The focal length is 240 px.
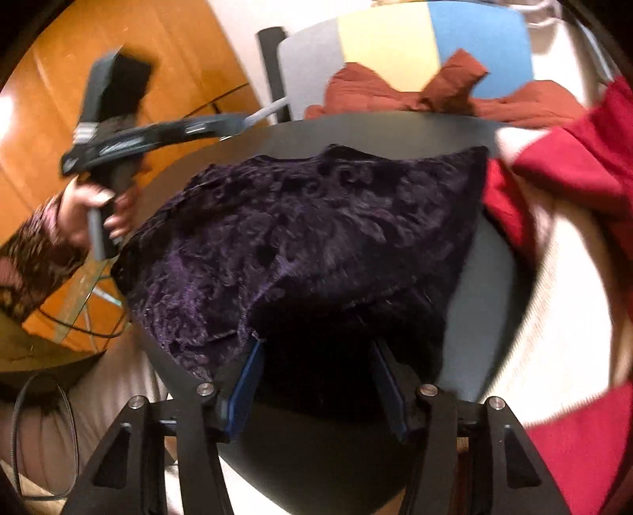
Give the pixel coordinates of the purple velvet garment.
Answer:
(308, 238)

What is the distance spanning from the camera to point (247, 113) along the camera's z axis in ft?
4.51

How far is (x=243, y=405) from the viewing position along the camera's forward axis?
0.258 ft

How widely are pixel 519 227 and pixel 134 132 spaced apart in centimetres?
30.2

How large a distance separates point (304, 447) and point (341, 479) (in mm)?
31

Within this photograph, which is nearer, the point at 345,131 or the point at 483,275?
the point at 483,275

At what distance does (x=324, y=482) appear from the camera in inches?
4.02

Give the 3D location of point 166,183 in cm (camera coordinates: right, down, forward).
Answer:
(-53.3, -33.4, 70.0)

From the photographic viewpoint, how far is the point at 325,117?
1.579 ft

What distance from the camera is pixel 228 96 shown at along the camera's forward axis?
1204mm

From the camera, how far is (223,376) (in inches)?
3.27

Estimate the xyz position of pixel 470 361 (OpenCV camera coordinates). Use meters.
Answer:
(0.091, 0.050, 0.118)

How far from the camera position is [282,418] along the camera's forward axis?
0.445 feet

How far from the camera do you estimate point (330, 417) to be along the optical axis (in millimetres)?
126

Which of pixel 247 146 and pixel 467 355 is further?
pixel 247 146

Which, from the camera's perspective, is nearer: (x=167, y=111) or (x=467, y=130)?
(x=467, y=130)

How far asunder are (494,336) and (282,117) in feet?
4.81

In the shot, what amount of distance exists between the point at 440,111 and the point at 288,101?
3.194 ft
